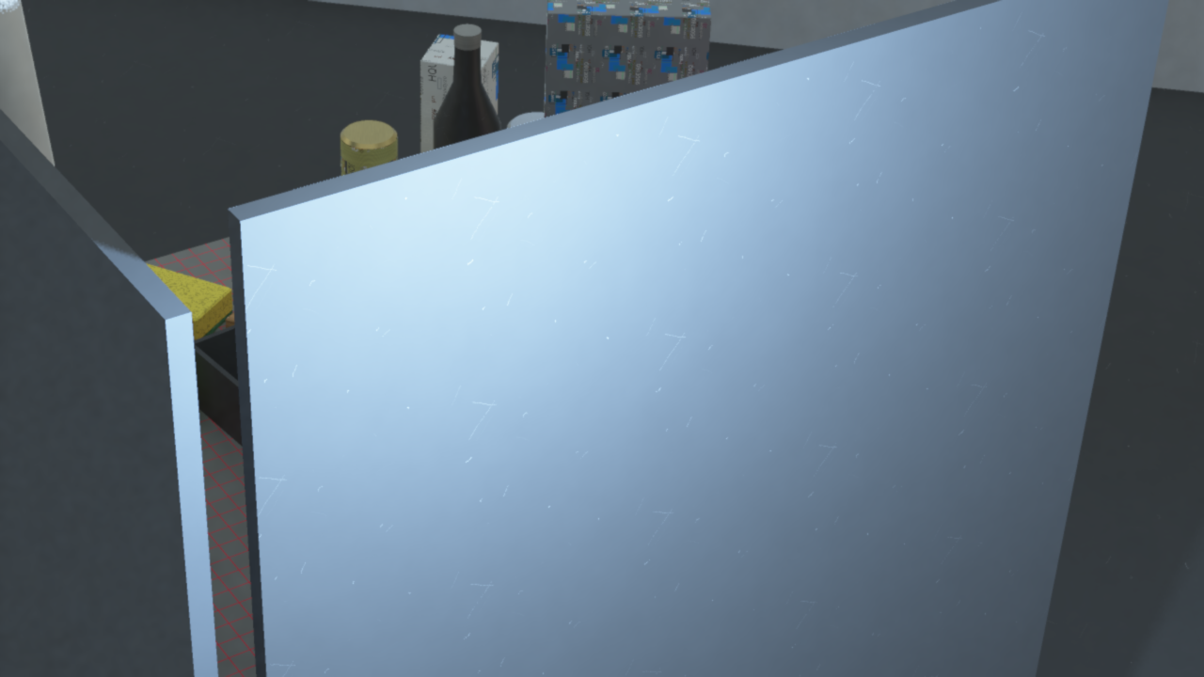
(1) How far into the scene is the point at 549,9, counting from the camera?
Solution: 2.46 meters
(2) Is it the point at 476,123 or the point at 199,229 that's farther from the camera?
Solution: the point at 199,229
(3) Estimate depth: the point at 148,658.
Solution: 1.88 meters
